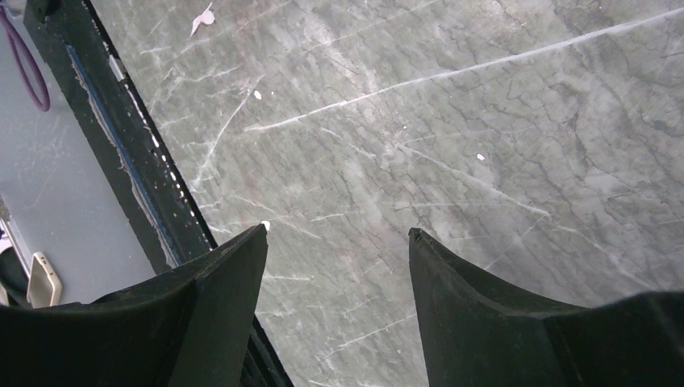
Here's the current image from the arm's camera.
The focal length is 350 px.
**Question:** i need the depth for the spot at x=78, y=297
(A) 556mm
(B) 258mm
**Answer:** A

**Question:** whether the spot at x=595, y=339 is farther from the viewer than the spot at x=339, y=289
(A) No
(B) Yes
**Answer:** A

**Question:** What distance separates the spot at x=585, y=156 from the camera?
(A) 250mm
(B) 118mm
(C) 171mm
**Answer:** C

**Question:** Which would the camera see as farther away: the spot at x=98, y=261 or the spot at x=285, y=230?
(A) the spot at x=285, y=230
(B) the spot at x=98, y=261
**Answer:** B

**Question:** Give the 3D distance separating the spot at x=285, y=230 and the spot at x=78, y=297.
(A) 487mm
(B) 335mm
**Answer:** A

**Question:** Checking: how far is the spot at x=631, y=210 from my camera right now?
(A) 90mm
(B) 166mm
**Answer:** B

